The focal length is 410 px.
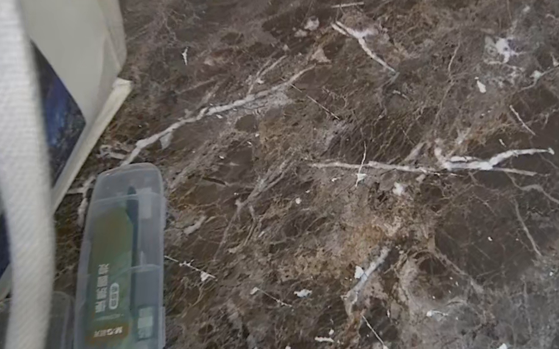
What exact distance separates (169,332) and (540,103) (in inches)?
11.85

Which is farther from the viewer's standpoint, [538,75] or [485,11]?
[485,11]

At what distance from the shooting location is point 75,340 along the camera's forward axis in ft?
0.73

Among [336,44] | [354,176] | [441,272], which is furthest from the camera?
[336,44]

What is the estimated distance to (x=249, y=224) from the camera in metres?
0.27

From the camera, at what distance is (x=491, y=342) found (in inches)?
8.93

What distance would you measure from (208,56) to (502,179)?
0.784 ft

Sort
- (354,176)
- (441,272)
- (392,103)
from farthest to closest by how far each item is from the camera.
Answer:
(392,103), (354,176), (441,272)

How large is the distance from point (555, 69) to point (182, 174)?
0.30m

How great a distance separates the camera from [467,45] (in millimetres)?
330

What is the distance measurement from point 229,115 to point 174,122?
0.132 feet

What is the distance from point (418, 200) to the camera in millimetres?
268

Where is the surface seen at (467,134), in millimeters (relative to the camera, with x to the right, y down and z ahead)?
(138, -28, 290)

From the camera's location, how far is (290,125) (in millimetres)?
300

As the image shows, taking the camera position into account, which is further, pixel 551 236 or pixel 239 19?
pixel 239 19

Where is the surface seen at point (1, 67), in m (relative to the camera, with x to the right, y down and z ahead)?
(-0.070, -0.026, 0.107)

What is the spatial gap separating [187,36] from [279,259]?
0.20 metres

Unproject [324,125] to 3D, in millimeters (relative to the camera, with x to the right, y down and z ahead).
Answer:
(34, -34, 299)

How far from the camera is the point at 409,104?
30.5 centimetres

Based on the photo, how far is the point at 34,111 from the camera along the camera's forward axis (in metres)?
0.12

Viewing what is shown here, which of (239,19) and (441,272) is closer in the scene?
(441,272)

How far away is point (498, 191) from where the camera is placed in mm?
269

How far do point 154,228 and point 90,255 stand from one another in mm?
37
